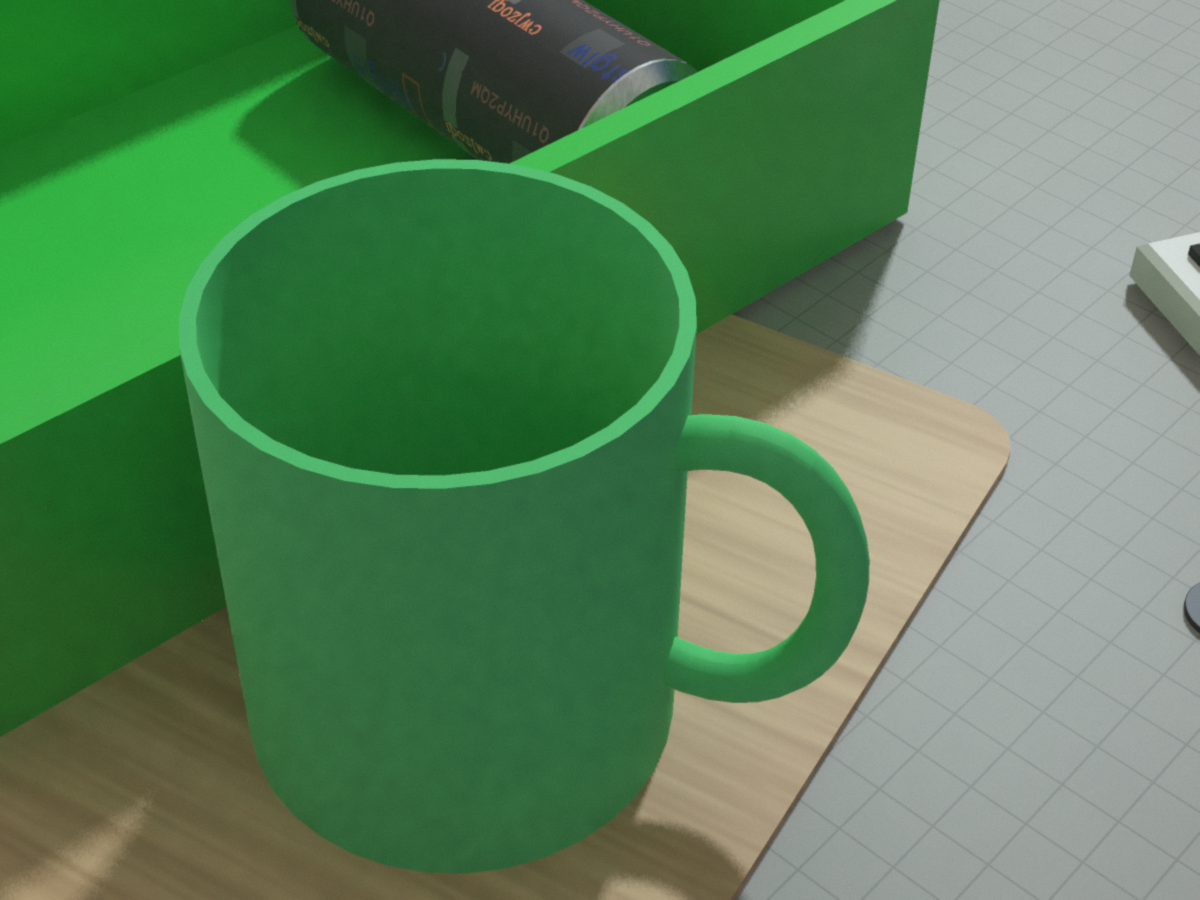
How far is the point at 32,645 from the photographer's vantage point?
0.394 meters

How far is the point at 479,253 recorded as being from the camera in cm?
38.3

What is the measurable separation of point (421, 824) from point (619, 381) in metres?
0.096

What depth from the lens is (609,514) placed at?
1.067 ft

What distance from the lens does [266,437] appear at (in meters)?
0.313

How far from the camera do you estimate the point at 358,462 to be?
0.414 metres

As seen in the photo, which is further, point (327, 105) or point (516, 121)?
point (327, 105)

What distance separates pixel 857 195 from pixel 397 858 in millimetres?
234

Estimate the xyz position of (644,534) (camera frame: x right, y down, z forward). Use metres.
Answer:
(0.008, 0.015, 0.339)

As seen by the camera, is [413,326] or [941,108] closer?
[413,326]

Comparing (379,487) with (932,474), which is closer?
(379,487)

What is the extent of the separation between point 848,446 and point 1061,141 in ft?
0.519

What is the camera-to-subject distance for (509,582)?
32.3cm

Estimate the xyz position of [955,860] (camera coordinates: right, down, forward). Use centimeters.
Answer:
(7.2, 8.3, 38.6)

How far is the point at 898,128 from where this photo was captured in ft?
1.689

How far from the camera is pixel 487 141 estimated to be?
1.694 feet

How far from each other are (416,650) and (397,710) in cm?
1.8
